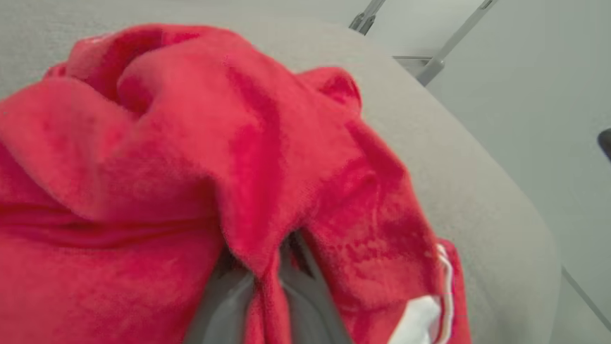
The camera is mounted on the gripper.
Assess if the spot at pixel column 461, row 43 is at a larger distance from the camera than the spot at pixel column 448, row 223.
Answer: yes
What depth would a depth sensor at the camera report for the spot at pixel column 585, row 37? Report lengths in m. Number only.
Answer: 0.903
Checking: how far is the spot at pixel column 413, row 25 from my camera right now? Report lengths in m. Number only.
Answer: 1.384
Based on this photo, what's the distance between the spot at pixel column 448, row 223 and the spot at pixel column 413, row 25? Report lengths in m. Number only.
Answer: 1.251
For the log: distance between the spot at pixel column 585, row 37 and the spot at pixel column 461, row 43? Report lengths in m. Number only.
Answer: 0.328
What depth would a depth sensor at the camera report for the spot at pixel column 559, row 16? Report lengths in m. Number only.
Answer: 0.988
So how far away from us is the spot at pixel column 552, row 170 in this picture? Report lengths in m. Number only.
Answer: 0.977
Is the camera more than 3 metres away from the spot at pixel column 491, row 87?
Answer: no
